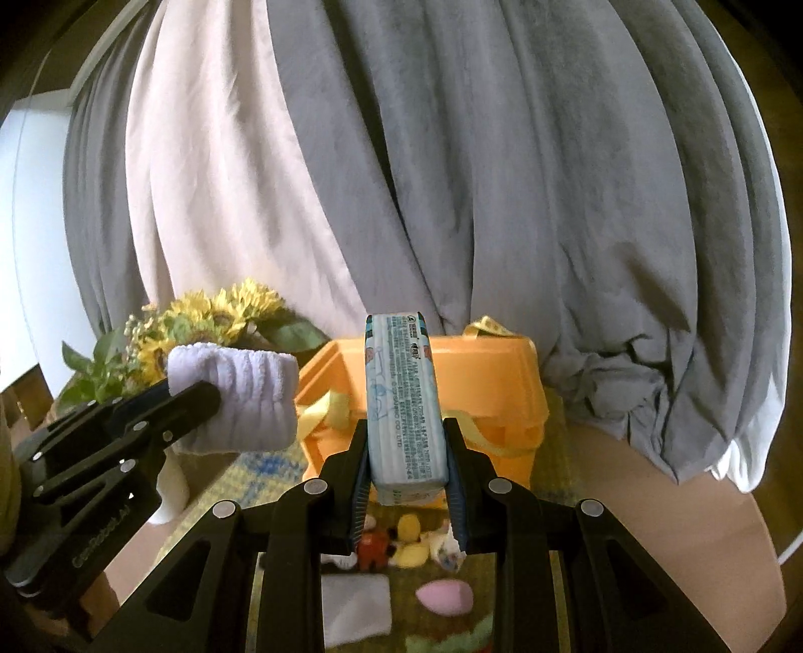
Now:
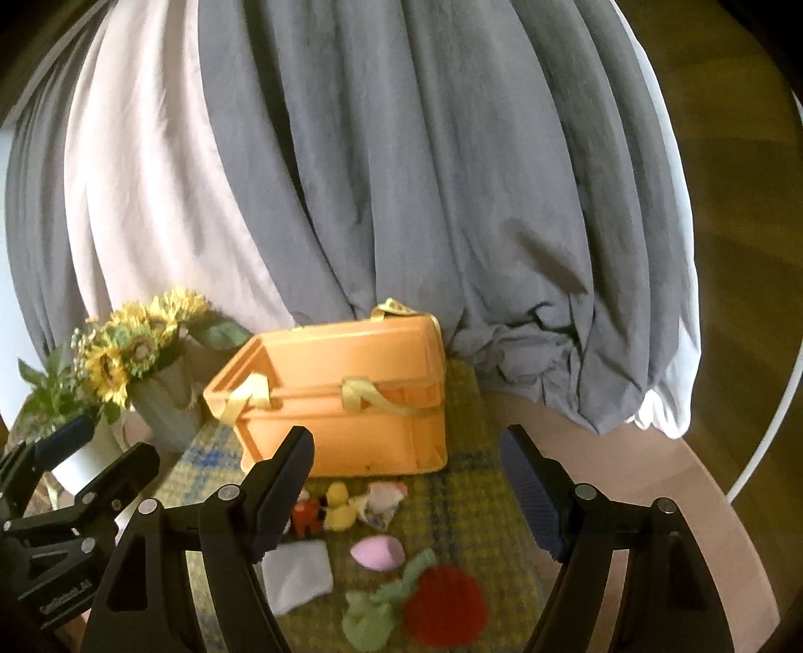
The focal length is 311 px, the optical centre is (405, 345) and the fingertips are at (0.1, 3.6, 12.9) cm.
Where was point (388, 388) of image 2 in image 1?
[487, 424]
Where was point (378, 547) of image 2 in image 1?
[447, 591]
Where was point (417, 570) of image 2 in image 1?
[490, 625]
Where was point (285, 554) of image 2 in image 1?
[344, 585]
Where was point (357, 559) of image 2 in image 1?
[422, 601]
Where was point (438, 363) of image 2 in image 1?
[538, 398]
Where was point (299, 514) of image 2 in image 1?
[366, 546]
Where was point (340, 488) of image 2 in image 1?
[412, 521]
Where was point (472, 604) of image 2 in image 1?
out of view
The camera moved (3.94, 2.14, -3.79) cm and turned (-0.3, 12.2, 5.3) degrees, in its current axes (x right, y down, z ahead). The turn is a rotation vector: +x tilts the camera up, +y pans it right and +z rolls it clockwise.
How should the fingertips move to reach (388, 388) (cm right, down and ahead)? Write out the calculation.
In image 1: (487, 424)
Lens distortion: too large to triangulate
Depth by eye ≈ 30.5 cm
Right of the camera = (x − centre x) × depth ÷ focal length = (388 − 405) × 30.5 ÷ 311 = -1.7 cm
Down from the camera = (y − centre y) × depth ÷ focal length = (388 − 345) × 30.5 ÷ 311 = 4.2 cm
Offset = (right, down, depth) − fingertips = (-1.7, 4.2, 30.5) − (0.1, 3.6, 12.9) = (-1.8, 0.6, 17.6) cm
Between the fingers? no
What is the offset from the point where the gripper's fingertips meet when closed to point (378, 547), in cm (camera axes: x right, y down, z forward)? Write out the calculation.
In image 1: (447, 591)
Lens distortion: too large to triangulate
Depth by eye ≈ 25.1 cm
Right of the camera ≈ -2.7 cm
Down from the camera ≈ 19.3 cm
Offset = (right, down, depth) − fingertips = (-2.7, 19.3, 25.1) − (0.1, 3.6, 12.9) = (-2.8, 15.7, 12.2) cm
Between the fingers? no
